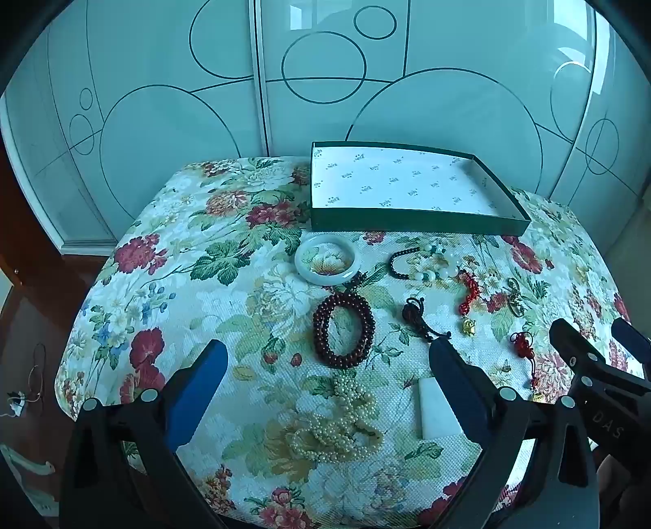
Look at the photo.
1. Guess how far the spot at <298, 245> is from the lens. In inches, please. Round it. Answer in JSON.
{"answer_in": 11}
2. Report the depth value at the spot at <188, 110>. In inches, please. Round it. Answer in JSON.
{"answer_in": 15}
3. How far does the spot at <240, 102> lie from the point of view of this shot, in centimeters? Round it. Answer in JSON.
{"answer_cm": 39}
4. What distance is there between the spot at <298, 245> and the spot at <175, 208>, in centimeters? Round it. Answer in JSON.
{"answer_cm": 23}
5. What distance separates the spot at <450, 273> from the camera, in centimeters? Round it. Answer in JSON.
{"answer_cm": 25}
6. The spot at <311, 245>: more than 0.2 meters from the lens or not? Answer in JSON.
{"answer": true}
